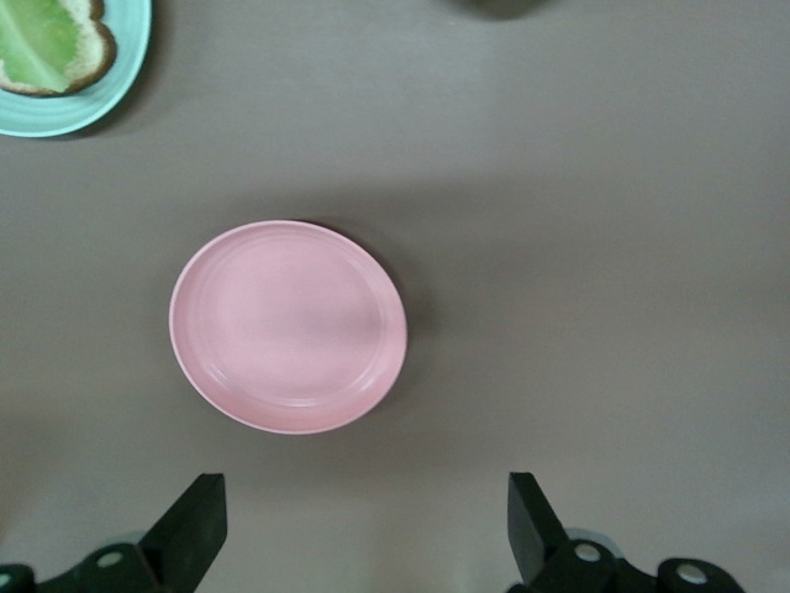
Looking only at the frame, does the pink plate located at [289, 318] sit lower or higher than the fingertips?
higher
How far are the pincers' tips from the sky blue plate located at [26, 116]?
37.3 centimetres
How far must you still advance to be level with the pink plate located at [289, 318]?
25.8 centimetres
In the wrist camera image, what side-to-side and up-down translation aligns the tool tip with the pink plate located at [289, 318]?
8.6 centimetres left, then 2.5 centimetres up
